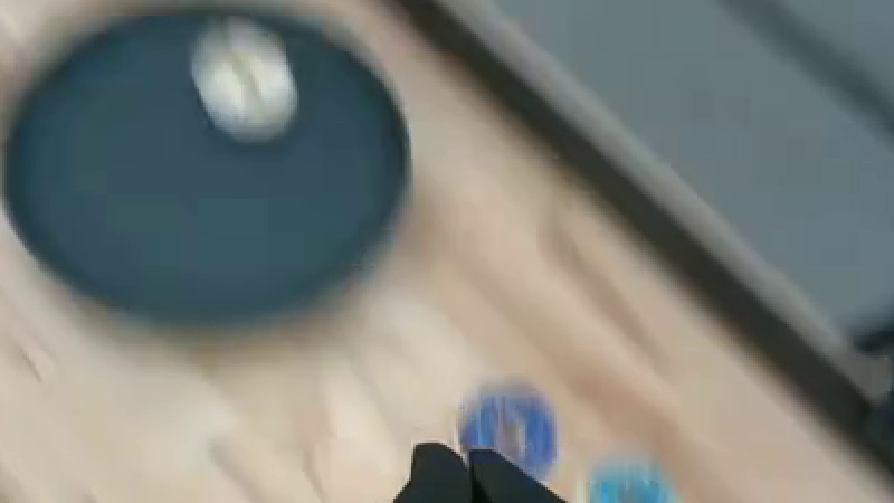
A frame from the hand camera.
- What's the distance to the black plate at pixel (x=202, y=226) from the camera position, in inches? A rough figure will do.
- Around 14 inches.
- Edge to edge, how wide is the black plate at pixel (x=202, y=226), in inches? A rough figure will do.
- My estimate is 8 inches.
